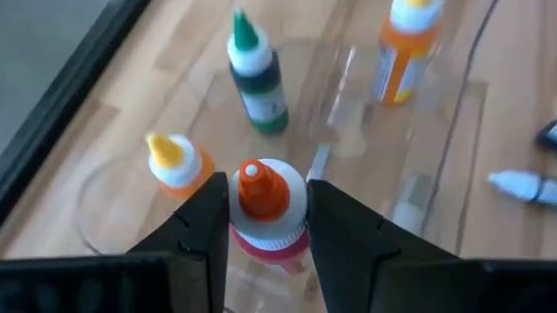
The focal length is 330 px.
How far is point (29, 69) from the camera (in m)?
1.752
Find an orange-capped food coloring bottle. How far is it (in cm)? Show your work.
Location: (409, 31)
Edges: (383, 24), (435, 37)
Apparent size = √((435 - 383)² + (37 - 24)²) = 54 px
Real size ≈ 3.2 cm
Depth = focal length · real size / apparent size = 330 · 3.2 / 54 = 19.6 cm
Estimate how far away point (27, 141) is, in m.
0.323
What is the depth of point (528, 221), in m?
0.217
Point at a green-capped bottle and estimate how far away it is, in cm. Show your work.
Location: (253, 56)
Edges: (232, 76), (279, 68)
Apparent size = √((279 - 232)² + (76 - 68)²) = 48 px
Real size ≈ 3.1 cm
Depth = focal length · real size / apparent size = 330 · 3.1 / 48 = 21.3 cm
